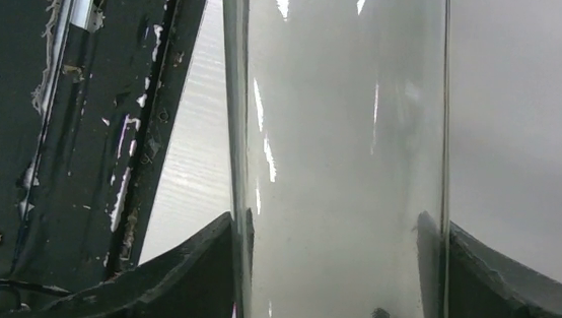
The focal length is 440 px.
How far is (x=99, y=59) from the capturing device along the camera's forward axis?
1.051 ft

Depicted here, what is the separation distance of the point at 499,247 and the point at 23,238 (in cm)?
35.2

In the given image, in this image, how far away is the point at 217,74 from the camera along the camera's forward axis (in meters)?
0.32

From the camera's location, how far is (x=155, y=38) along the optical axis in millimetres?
319

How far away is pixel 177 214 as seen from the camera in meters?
0.33

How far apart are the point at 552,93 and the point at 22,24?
1.251 ft

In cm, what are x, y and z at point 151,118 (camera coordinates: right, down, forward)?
(-9.0, -2.8, 32.5)

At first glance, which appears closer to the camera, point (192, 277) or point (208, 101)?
point (192, 277)

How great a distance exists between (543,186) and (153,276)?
0.33 m

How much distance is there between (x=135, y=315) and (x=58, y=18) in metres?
0.30

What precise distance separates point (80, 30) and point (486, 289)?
31.5 centimetres

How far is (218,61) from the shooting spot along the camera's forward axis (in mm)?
321

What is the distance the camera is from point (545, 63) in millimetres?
315

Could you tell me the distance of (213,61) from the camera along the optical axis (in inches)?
12.62

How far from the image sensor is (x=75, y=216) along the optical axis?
0.33 meters

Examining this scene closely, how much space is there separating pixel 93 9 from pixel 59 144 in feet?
0.31

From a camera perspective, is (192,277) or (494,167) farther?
(494,167)

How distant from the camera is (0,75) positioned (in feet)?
1.05

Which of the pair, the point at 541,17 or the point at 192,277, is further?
the point at 541,17

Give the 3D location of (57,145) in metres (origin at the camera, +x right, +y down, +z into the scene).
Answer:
(-0.153, -0.009, 0.325)

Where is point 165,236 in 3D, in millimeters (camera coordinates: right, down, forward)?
(-82, 57, 332)
